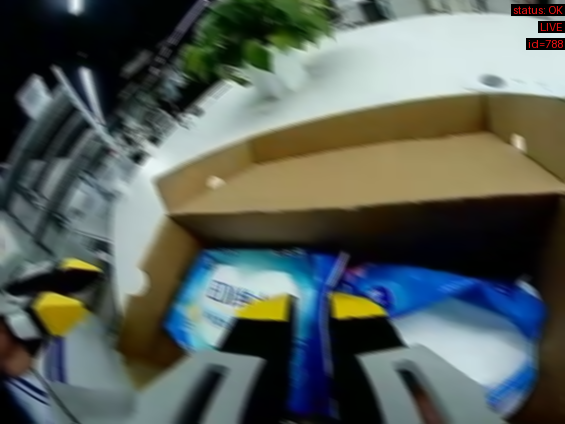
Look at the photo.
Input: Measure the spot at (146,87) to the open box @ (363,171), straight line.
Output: 248.4 inches.
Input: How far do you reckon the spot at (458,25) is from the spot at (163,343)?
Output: 33.7 inches.
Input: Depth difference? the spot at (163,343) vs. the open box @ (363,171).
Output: 1.6 inches.
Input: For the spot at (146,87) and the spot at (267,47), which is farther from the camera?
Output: The spot at (146,87).
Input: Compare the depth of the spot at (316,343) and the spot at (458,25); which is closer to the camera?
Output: The spot at (316,343).
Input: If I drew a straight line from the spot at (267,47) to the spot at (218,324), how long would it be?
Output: 18.6 inches.
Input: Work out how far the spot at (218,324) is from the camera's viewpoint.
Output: 6.4 inches.
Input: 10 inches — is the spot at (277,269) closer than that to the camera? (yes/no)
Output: Yes.
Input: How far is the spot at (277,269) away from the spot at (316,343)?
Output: 2.3 inches.
